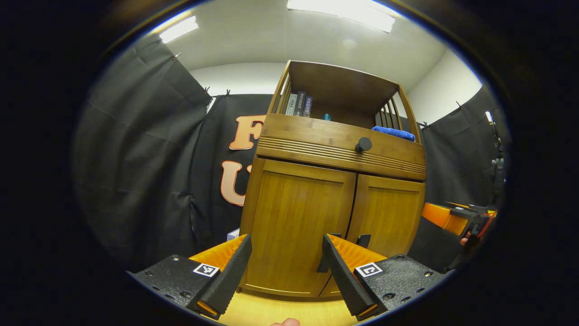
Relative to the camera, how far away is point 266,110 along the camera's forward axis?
1005 millimetres

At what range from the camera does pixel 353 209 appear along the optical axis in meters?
0.335

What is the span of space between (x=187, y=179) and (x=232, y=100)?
83.5 centimetres

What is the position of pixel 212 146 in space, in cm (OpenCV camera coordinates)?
(-57.9, -16.1, 100.1)

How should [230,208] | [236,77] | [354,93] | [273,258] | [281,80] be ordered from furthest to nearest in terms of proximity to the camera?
[236,77]
[230,208]
[354,93]
[281,80]
[273,258]

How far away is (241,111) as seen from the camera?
1038 mm

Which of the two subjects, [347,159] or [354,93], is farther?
[354,93]

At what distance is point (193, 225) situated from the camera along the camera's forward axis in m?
0.797

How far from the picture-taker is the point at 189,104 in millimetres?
832

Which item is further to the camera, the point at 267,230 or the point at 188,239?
the point at 188,239

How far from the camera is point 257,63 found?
6.174 ft

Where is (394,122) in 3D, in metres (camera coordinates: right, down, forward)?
(0.543, -0.249, 0.565)

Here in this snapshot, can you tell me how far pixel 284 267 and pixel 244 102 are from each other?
123.7 cm

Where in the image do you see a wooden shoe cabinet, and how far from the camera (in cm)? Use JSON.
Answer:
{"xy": [335, 199], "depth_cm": 34.4}

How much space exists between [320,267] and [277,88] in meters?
0.685

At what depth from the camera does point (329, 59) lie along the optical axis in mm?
1581

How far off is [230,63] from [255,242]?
121.48 inches

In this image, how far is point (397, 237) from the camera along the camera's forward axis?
0.988 ft
